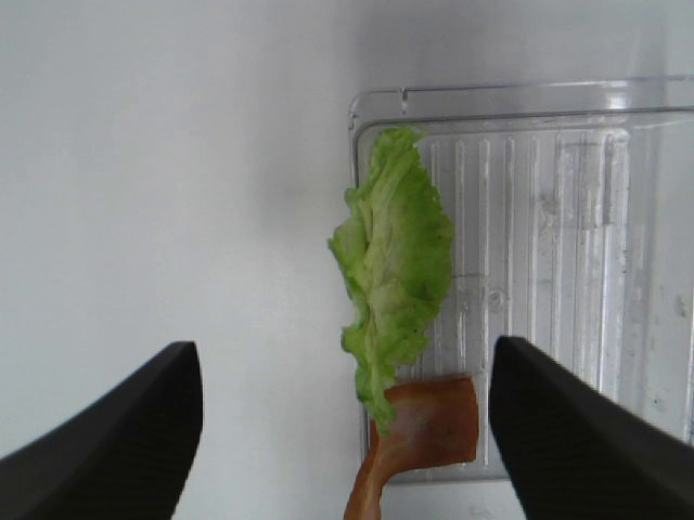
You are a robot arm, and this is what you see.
Euclidean distance to the lettuce from fingertips: 4.5 in
